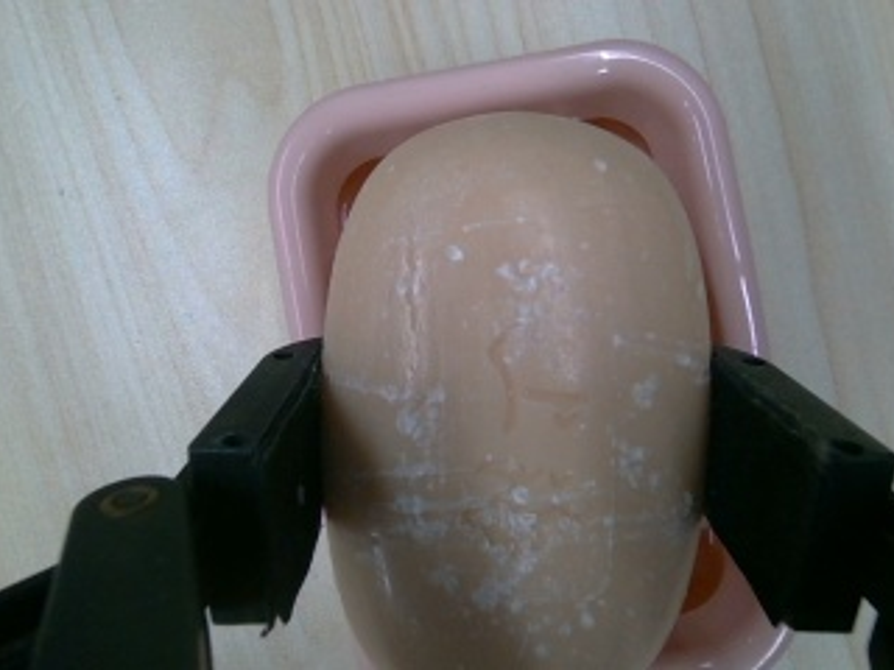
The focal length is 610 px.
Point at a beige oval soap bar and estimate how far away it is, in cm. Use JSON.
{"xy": [518, 355], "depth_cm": 7.4}
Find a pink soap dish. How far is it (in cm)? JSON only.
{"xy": [621, 82], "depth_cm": 11.1}
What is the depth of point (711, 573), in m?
0.119
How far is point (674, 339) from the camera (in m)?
0.080
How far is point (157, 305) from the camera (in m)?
0.144
